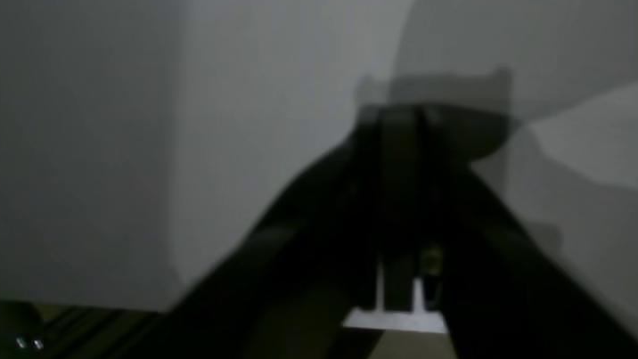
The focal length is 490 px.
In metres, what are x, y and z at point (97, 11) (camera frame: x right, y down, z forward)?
(-0.071, -0.055, 0.168)

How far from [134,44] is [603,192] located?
5.79 inches

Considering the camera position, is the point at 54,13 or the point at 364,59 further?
the point at 54,13

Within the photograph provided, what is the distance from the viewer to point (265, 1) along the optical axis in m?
0.13

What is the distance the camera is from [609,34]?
8.6 cm

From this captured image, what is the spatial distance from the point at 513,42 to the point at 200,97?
10.2 cm

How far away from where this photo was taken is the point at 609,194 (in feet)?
0.34

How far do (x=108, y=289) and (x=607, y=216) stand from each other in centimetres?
19.4

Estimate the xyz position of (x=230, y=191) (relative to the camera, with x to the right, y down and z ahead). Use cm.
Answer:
(-3.1, 0.4, 18.1)

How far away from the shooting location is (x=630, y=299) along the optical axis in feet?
0.38

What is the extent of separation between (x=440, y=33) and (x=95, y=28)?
0.12 m

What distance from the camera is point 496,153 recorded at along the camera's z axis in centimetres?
11.5

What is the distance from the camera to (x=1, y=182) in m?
0.24

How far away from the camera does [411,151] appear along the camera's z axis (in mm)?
98

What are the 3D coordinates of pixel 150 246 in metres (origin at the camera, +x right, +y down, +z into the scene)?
(-0.063, 0.025, 0.198)

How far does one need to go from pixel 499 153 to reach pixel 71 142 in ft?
0.55

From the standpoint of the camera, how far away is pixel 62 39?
184 millimetres

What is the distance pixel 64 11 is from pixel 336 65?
10.5 cm

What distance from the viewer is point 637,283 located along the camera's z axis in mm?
113

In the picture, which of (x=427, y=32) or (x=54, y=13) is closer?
(x=427, y=32)

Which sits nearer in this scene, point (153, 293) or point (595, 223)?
point (595, 223)
